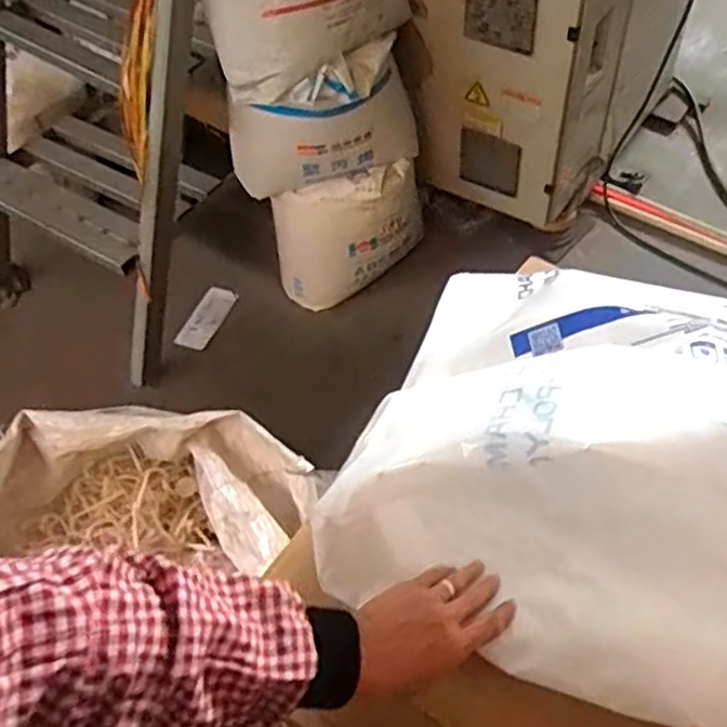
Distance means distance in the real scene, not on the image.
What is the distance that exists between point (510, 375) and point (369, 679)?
0.790 feet

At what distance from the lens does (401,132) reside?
4.959 ft

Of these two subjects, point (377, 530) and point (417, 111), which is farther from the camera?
point (417, 111)

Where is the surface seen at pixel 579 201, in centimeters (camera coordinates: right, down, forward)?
(58.1, -43.4, 183.9)

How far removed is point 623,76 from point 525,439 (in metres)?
1.31

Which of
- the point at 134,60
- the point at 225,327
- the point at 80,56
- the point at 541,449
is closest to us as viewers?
the point at 541,449

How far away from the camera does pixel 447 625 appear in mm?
576

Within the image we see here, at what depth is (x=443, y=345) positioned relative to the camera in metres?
0.73

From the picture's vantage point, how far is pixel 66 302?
1812 mm

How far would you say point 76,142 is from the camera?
64.28 inches

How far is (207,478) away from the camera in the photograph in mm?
1123

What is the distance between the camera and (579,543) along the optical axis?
68.6 cm

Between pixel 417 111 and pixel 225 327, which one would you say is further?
pixel 225 327

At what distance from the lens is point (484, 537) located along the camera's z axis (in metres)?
0.69

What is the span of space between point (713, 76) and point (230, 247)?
4.801 ft

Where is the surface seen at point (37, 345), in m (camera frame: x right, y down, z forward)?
(-0.788, -0.051, 1.847)

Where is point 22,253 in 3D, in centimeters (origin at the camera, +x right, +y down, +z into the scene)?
(-76.6, -25.5, 169.4)

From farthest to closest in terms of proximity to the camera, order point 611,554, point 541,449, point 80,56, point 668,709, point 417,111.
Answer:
point 417,111 → point 80,56 → point 611,554 → point 668,709 → point 541,449

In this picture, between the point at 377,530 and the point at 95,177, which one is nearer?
the point at 377,530

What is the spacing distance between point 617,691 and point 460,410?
28.2cm

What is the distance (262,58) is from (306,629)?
100.4cm

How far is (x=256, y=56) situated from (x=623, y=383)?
971mm

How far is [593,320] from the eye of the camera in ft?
2.08
